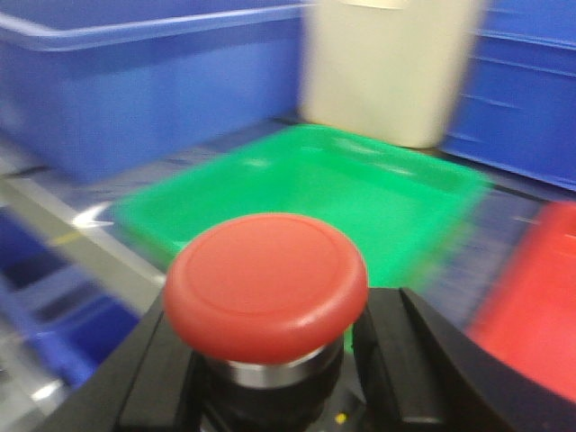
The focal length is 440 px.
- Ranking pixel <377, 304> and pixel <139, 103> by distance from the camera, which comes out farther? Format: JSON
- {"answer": "pixel <139, 103>"}
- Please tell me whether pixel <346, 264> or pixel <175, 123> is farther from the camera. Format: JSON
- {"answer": "pixel <175, 123>"}
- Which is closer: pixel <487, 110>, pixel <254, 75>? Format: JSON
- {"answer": "pixel <487, 110>"}
